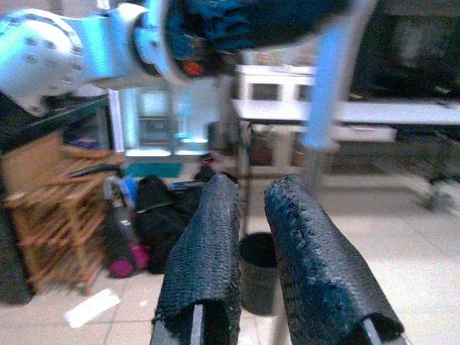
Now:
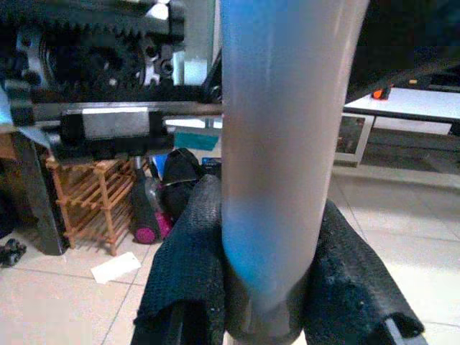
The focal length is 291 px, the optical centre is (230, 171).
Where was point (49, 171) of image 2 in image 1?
[8, 211]
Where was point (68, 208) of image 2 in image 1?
[33, 249]
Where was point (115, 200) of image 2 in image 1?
[86, 235]
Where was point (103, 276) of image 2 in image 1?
[79, 319]
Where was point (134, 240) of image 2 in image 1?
[109, 276]
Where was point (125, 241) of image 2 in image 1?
[99, 278]
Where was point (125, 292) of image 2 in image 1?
[105, 333]
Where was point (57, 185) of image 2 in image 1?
[19, 226]
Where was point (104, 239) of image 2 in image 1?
[76, 279]
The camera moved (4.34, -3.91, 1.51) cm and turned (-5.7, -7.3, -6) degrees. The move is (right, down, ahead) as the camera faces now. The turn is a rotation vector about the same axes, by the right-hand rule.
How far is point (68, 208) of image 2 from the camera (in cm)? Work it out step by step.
Match in image 1: (33, 249)
Lens distortion: small
Corrected for the turn = (33, 249) rotated by (5.7, 7.3, 6) degrees = (81, 197)
Shift in x = 81 − 68 = 13 px
Pixels from centre = 81 − 230 = -149 px
Depth = (focal length × move right − pixels from centre × move ahead) ÷ shift = (291 × 4.34 − (-149) × 1.51) ÷ 13 = (1262.94 − (-224.99)) ÷ 13 = 1487.93 ÷ 13 = 114.5 cm
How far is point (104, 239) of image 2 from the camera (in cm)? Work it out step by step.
Match in image 1: (76, 279)
Lens distortion: small
Corrected for the turn = (76, 279) rotated by (5.7, 7.3, 6) degrees = (116, 229)
Shift in x = 116 − 104 = 12 px
Pixels from centre = 116 − 230 = -114 px
Depth = (focal length × move right − pixels from centre × move ahead) ÷ shift = (291 × 4.34 − (-114) × 1.51) ÷ 12 = (1262.94 − (-172.14)) ÷ 12 = 1435.08 ÷ 12 = 119.6 cm
